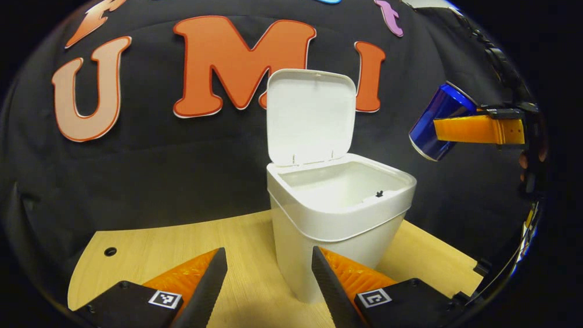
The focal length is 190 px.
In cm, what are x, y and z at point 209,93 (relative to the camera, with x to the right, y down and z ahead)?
(-17.8, -18.4, 36.1)

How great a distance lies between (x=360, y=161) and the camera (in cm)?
35.4

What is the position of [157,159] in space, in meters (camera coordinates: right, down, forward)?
(-0.328, -0.017, 0.374)

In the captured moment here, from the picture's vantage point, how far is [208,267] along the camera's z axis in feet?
0.322

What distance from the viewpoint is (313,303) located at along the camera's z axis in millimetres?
287

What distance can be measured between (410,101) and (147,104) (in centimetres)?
90.1

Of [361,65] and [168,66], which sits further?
[361,65]

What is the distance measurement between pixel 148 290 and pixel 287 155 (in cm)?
30.7

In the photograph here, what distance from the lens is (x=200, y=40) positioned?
0.290 meters

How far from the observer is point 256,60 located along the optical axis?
1.211ft

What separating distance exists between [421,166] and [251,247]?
0.784 m

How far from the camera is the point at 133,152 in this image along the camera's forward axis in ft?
1.091

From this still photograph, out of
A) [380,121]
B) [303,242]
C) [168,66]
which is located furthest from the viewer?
[380,121]

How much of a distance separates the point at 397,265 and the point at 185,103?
68.9cm

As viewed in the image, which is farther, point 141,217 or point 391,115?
point 391,115

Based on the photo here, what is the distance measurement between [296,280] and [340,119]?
35.8 cm

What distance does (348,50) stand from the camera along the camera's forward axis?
0.446 m

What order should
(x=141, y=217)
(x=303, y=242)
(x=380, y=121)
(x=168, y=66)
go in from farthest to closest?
(x=380, y=121), (x=141, y=217), (x=168, y=66), (x=303, y=242)

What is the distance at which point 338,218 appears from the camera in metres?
0.177

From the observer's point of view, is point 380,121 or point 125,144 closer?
point 125,144

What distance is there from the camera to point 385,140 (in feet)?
2.123

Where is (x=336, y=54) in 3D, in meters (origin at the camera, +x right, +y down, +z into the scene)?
(0.140, -0.358, 0.439)

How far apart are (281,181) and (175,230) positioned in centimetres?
47.5
